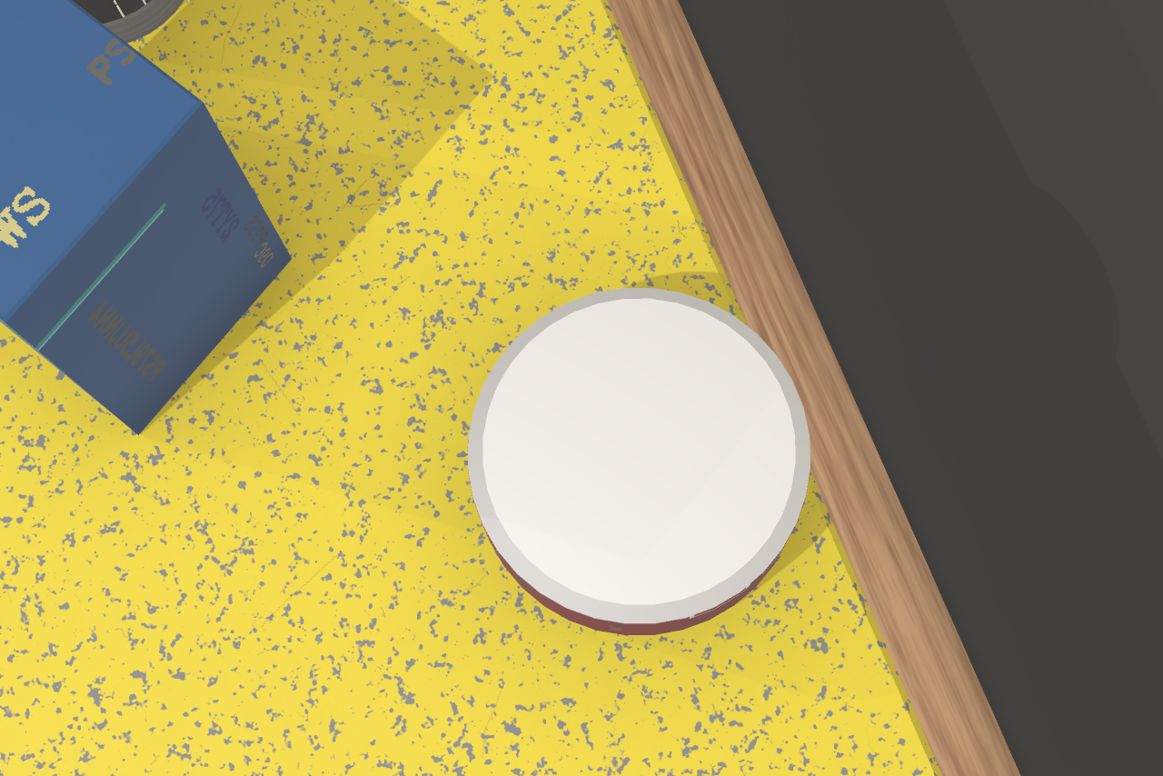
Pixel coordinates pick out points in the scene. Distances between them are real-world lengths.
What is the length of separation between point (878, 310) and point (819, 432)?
7.29 inches

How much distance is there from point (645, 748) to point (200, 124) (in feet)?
0.632

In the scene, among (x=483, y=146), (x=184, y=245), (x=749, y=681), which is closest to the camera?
(x=184, y=245)

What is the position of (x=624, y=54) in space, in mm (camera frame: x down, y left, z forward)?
(-93, -12, 527)

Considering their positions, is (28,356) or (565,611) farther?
(28,356)

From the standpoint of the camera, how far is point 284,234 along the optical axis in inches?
20.35

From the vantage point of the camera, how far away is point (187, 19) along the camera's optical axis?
0.533 m

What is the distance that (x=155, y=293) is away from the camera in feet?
1.482

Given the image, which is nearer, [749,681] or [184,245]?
[184,245]

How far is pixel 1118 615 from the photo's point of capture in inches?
36.89

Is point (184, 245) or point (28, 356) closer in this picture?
point (184, 245)

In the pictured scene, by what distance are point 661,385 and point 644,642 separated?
69mm

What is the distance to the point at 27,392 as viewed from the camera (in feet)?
1.667

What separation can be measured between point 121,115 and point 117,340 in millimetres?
67

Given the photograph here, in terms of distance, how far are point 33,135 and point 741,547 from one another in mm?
189

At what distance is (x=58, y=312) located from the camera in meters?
0.413

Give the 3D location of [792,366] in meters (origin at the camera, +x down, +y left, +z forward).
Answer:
(-0.015, -0.152, 1.361)

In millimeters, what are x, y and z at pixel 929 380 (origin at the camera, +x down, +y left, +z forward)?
(-5, -206, 1125)

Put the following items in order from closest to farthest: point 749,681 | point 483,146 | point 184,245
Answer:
point 184,245
point 749,681
point 483,146

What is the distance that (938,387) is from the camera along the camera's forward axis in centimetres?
111.1

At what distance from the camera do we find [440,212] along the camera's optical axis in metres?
0.518

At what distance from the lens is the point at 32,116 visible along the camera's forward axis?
1.330ft
